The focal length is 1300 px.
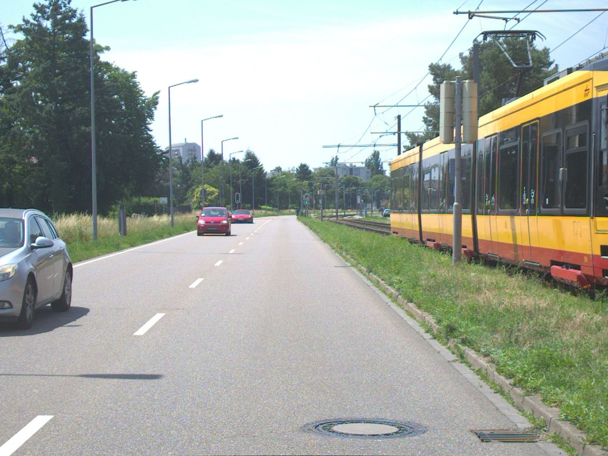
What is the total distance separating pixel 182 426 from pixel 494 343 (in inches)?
189

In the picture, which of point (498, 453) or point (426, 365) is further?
point (426, 365)

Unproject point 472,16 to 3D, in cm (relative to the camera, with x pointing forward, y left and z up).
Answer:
(3000, -387, 484)

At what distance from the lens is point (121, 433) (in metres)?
8.85

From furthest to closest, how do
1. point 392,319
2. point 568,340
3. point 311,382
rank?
point 392,319
point 568,340
point 311,382

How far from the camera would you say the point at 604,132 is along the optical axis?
17.7 m

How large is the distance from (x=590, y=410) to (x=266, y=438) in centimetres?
216

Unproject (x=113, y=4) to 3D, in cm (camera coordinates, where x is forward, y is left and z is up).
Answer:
(4415, 649, 754)

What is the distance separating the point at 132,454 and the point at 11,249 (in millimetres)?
9312

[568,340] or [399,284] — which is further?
[399,284]

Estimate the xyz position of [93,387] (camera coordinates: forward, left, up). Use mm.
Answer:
(11111, 1799, -1353)

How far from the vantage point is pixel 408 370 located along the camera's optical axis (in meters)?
12.4

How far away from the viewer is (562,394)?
9.46m

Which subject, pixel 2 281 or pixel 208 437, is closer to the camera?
pixel 208 437

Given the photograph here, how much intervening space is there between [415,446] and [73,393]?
349 centimetres

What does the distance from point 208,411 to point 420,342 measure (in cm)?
553

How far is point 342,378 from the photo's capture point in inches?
469

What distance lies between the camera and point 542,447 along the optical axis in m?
8.59

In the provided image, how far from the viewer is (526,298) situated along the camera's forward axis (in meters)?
17.4

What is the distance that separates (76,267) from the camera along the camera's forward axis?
18437mm

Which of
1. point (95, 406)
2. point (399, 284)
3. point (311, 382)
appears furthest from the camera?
point (399, 284)

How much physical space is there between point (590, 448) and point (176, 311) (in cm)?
1171

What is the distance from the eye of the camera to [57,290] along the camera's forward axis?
1716 cm
